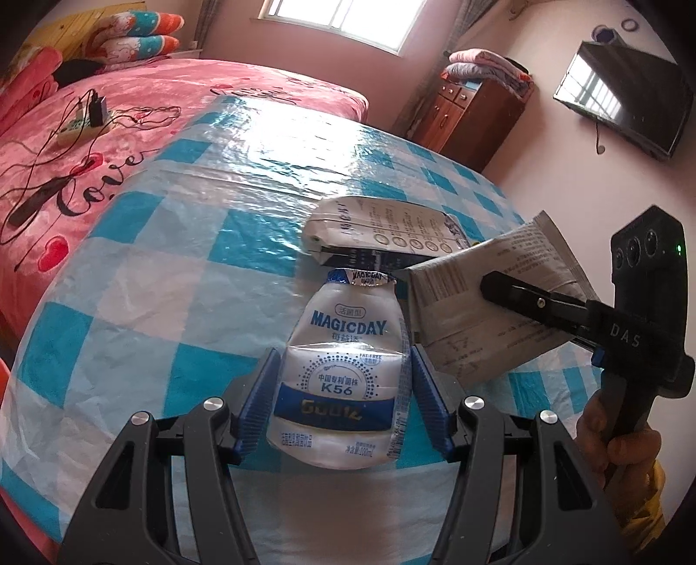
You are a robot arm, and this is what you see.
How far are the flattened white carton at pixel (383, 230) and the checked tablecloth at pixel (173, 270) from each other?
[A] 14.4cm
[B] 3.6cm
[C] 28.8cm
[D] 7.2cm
A
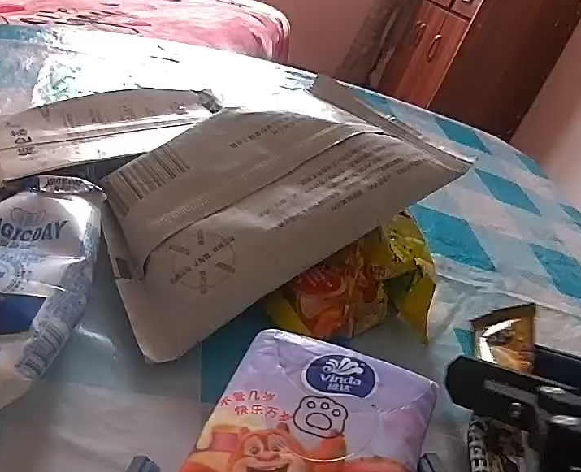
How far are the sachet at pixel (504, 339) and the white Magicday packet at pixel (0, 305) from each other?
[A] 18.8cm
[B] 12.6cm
A
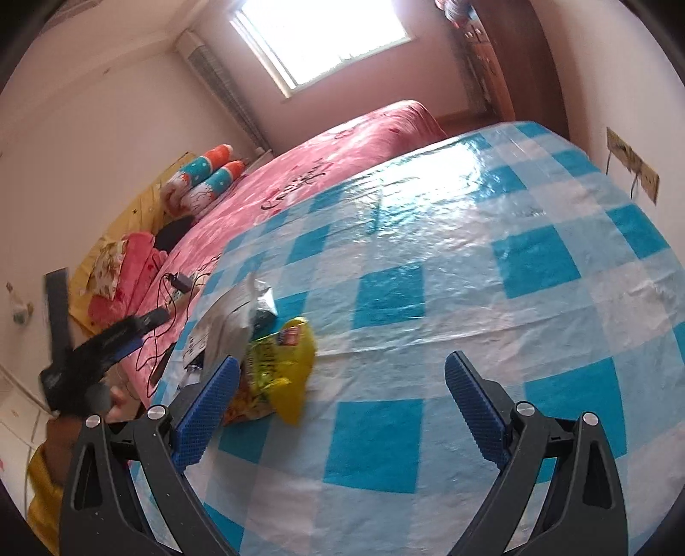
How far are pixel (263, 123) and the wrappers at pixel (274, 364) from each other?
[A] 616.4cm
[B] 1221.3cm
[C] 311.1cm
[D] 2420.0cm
C
